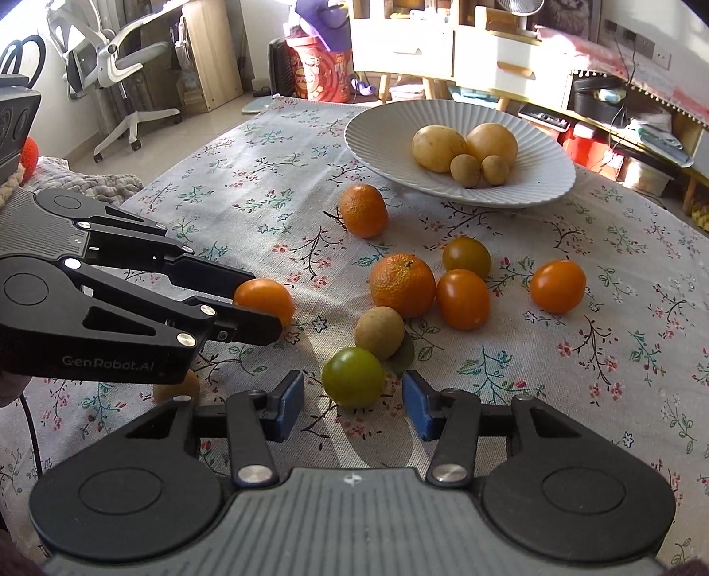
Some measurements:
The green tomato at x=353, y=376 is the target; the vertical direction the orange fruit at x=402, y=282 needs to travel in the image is down.
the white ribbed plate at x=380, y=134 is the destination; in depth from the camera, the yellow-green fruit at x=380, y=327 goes farther
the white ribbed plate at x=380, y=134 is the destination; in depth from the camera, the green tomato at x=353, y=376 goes farther
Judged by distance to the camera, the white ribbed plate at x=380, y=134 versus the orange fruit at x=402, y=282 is farther.
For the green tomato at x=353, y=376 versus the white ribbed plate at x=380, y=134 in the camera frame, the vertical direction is down.
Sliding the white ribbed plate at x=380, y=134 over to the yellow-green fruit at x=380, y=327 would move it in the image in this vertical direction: down.
